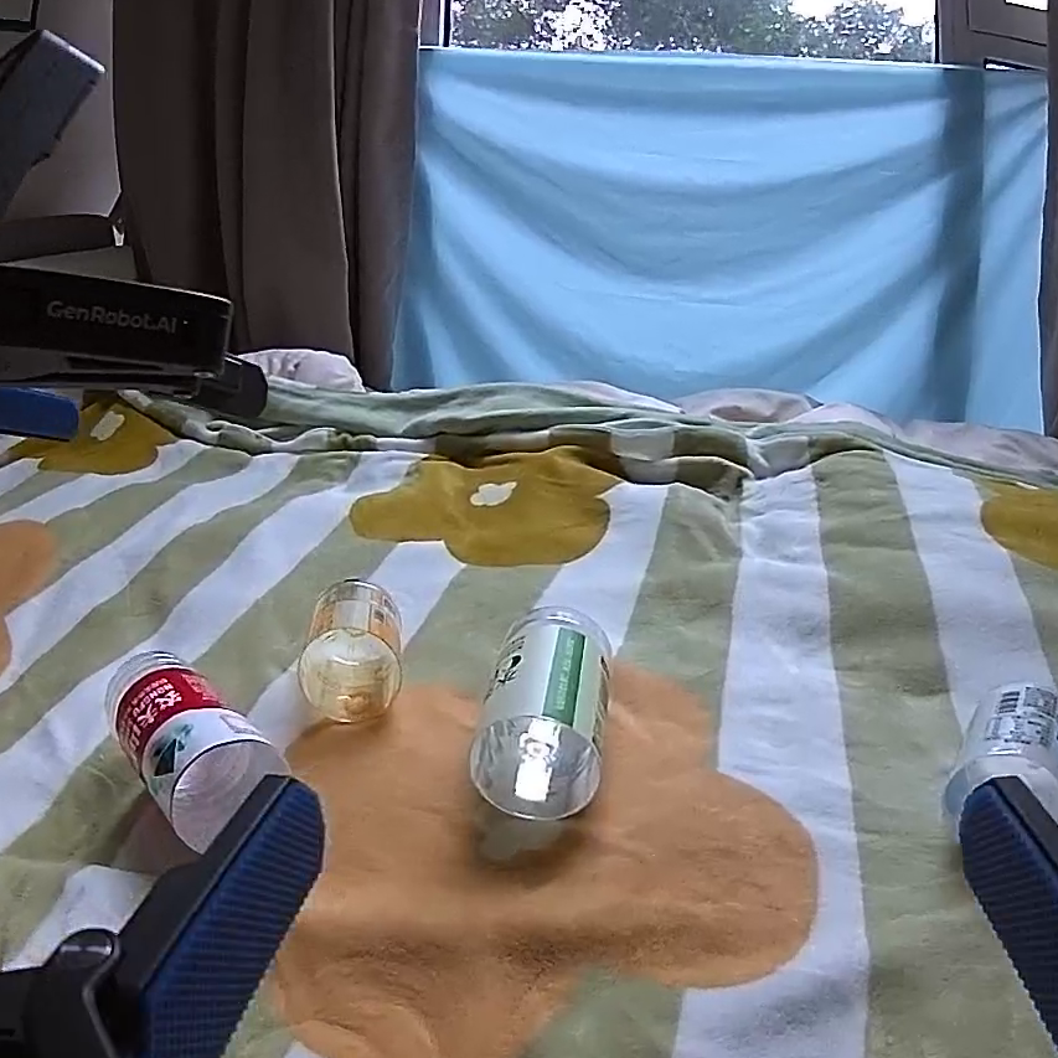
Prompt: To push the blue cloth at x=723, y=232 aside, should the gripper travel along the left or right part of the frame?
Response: Right

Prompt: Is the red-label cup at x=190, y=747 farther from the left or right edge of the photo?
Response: Right

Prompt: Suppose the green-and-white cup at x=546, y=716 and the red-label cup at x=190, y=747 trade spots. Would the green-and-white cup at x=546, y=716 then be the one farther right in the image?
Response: No

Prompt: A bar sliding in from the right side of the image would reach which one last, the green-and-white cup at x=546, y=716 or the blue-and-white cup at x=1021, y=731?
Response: The green-and-white cup

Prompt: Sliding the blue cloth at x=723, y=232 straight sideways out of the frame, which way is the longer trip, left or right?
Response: Left

